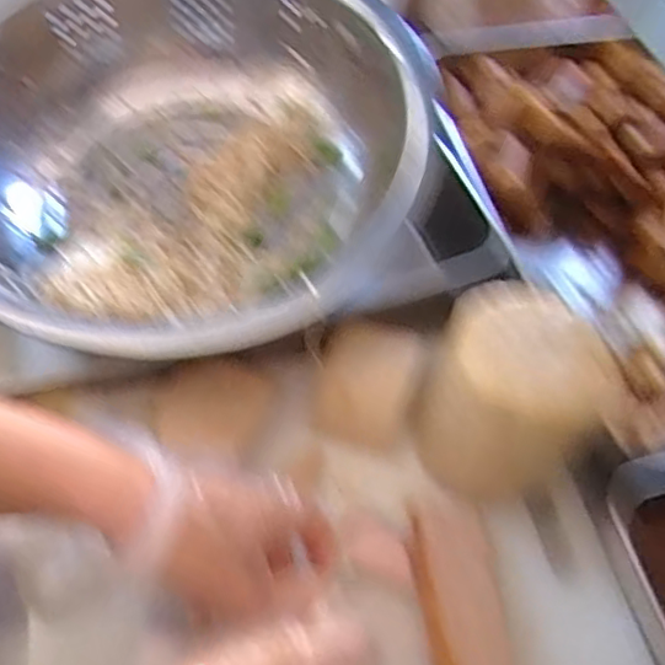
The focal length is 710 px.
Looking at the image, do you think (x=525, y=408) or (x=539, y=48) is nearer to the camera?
(x=525, y=408)

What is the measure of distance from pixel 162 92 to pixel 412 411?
36.3 centimetres

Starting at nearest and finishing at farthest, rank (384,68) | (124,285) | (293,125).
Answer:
1. (124,285)
2. (384,68)
3. (293,125)

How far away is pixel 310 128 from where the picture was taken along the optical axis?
0.60m

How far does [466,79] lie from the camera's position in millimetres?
657

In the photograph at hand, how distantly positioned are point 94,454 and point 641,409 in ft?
1.25

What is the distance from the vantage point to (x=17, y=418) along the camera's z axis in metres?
0.34

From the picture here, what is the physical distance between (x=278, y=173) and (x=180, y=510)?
1.061 feet

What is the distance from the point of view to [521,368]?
43.0 cm

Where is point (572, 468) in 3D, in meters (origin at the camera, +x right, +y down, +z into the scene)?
(0.157, 0.089, 0.484)

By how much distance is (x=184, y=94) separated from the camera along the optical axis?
0.63 meters

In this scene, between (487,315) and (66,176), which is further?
(66,176)

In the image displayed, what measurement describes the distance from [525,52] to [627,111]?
0.13 metres

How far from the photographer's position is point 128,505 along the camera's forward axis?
1.135 ft

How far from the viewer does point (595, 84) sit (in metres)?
0.63

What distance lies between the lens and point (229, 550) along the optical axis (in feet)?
1.17

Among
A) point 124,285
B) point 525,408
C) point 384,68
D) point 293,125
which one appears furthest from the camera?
point 293,125

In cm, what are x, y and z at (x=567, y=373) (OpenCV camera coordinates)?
(14.0, 2.4, 43.6)

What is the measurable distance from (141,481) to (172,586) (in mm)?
55

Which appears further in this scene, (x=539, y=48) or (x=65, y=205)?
(x=539, y=48)

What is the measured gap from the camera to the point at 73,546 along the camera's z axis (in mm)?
367

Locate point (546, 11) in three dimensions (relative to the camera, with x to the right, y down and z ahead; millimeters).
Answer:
(214, -321, 703)

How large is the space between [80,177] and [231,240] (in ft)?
0.49
